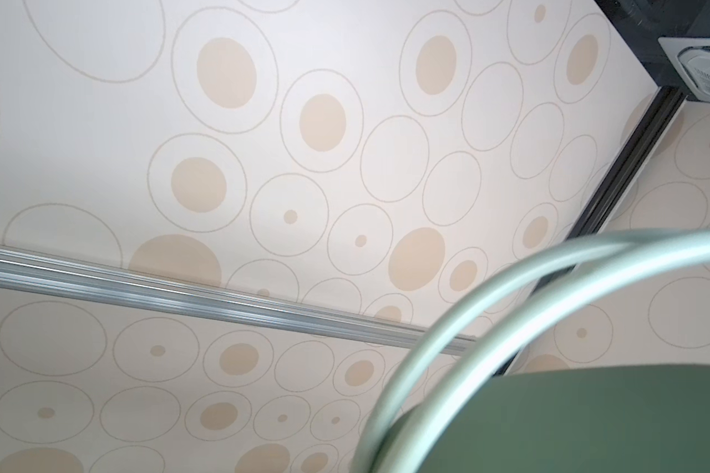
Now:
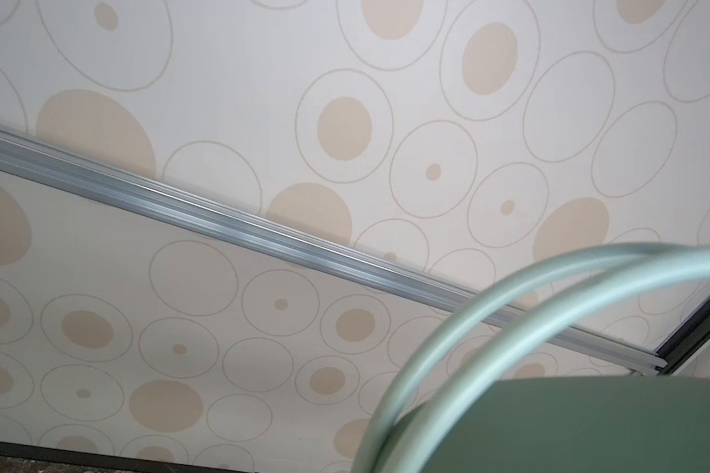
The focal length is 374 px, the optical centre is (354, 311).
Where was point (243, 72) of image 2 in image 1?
[84, 139]
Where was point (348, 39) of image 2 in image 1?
[190, 108]
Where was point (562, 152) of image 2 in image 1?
[397, 193]
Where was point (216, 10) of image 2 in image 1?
[46, 83]
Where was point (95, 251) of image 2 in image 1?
out of view
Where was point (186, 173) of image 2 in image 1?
[30, 236]
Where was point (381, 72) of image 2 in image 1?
[227, 135]
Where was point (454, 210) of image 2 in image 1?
[314, 247]
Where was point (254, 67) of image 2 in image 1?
[96, 133]
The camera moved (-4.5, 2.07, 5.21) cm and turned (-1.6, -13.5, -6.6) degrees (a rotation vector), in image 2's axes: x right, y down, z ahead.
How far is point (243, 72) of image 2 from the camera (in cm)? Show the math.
In image 1: (84, 139)
Lens distortion: small, but non-square pixels can throw off triangulation
Estimated depth ≈ 35.3 cm
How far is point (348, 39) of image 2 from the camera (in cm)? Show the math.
In image 1: (190, 108)
Lens distortion: small, but non-square pixels can throw off triangulation
Estimated depth ≈ 34.9 cm
